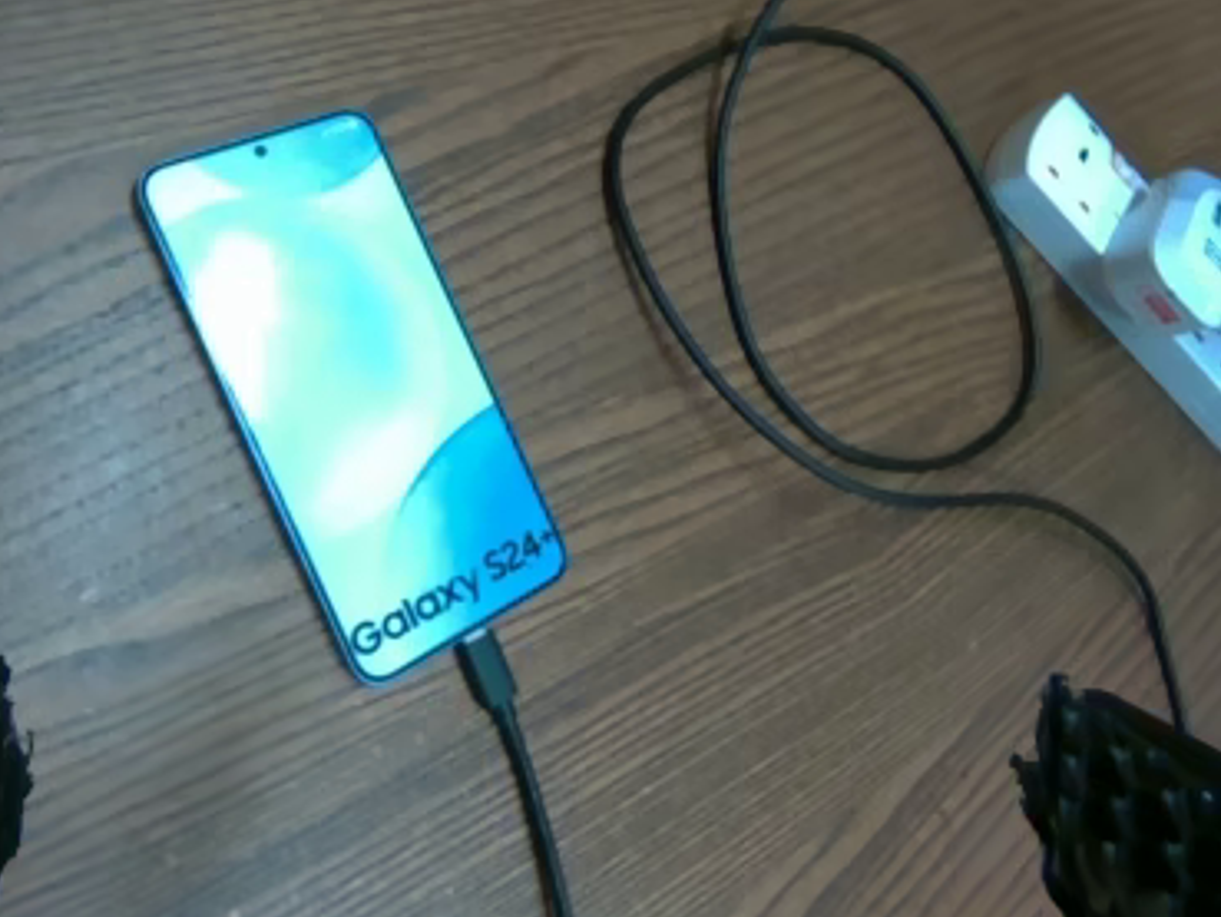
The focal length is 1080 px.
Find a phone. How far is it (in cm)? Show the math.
Pixel: (316, 299)
Opposite edges: (246, 141), (467, 633)
Size in the image = √((467 - 246)² + (633 - 141)²) = 539 px
Actual size ≈ 15.6 cm
Depth = focal length × actual size / size in the image = 1080 × 15.6 / 539 = 31.3 cm
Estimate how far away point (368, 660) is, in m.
0.298
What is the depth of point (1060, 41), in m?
0.526
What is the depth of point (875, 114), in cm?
45.2
